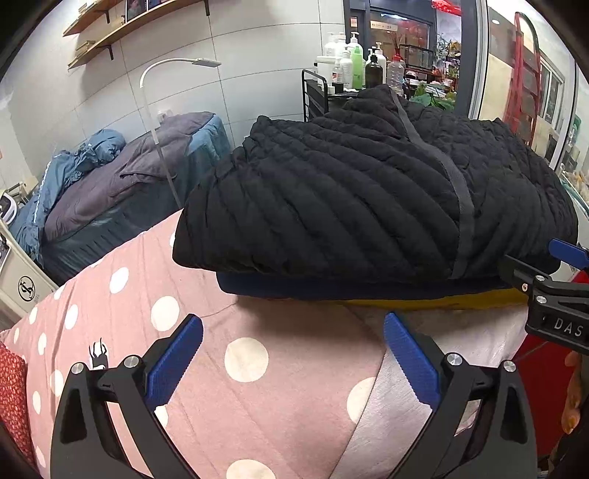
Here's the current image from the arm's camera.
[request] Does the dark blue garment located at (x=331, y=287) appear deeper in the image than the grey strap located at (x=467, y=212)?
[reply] Yes
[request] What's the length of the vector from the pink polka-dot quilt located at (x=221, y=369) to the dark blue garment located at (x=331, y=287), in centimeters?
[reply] Approximately 20.8 centimeters
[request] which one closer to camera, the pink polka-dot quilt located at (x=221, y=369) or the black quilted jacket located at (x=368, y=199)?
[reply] The black quilted jacket
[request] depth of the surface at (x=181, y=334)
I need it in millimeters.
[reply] Approximately 89 millimeters
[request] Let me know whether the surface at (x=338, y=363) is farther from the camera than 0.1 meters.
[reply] Yes
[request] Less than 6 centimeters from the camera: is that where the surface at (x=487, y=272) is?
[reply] No
